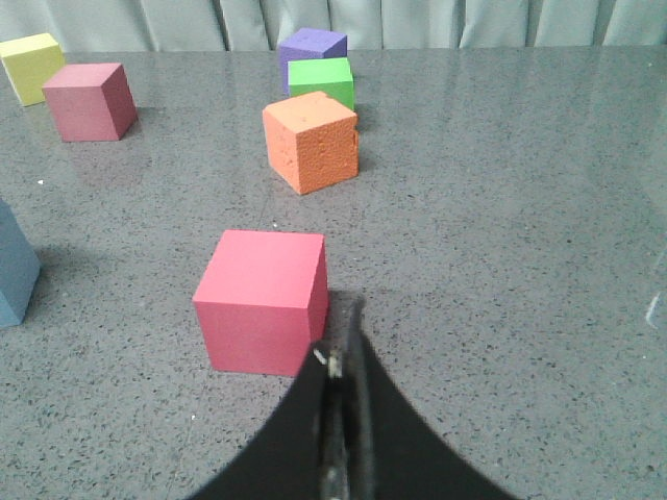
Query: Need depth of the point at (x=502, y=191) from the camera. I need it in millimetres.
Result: 439
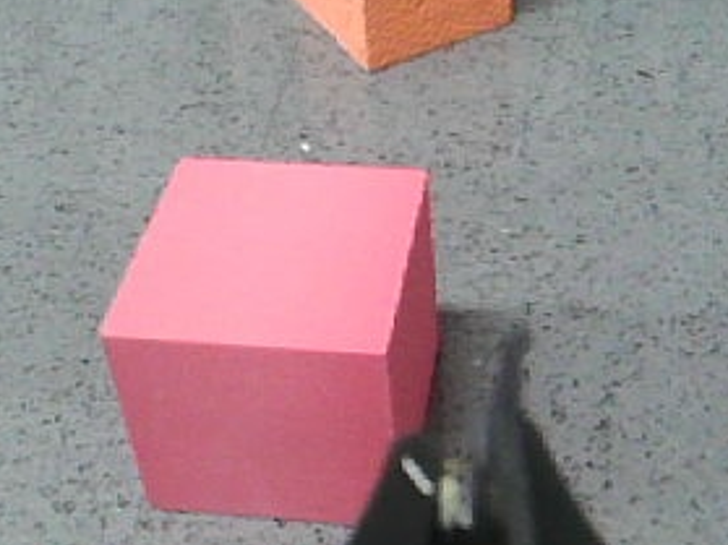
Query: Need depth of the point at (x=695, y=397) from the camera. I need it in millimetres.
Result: 326
